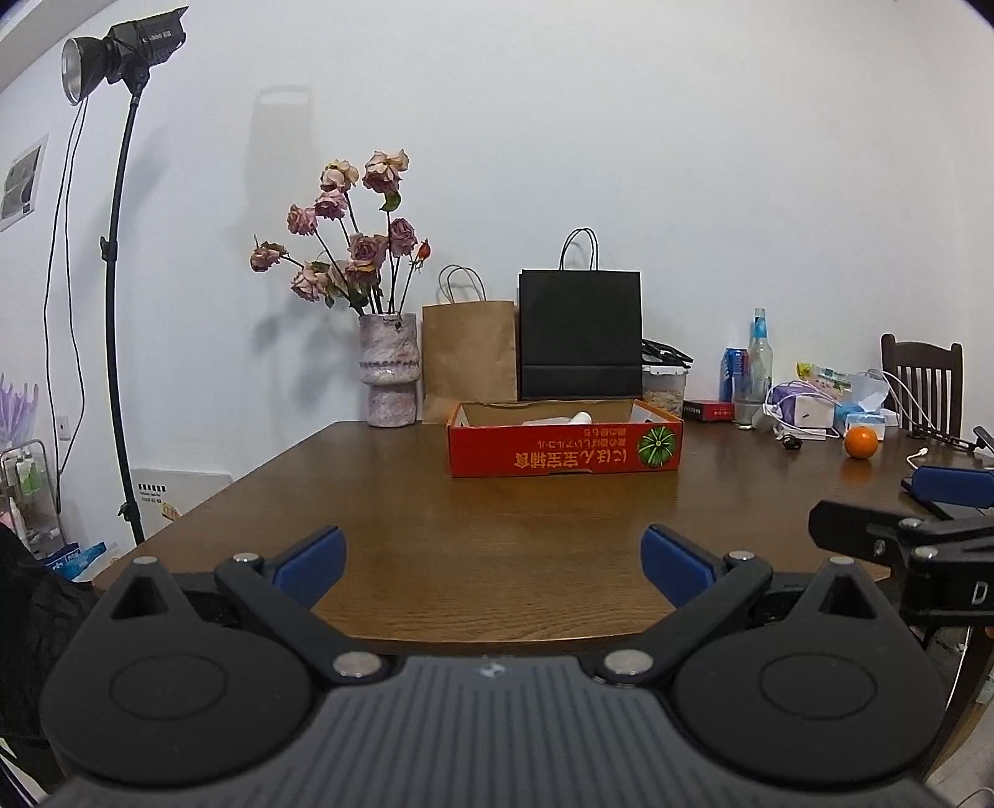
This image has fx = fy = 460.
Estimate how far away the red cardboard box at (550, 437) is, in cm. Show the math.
Physical span: about 32.1 cm
Edge pixels: (448, 440), (681, 434)
Span in the image = sqrt((681 - 448)^2 + (440 - 434)^2) = 233 px
Depth = focal length * physical span / span in the image = 460 * 32.1 / 233 = 63.4 cm
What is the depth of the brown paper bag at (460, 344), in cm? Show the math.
Physical span: about 20.7 cm
Edge pixels: (421, 345), (515, 344)
Span in the image = sqrt((515 - 421)^2 + (345 - 344)^2) = 94 px
Depth = focal length * physical span / span in the image = 460 * 20.7 / 94 = 101.3 cm
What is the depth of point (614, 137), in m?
0.943
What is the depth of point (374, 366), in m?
0.930
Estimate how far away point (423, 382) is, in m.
1.019
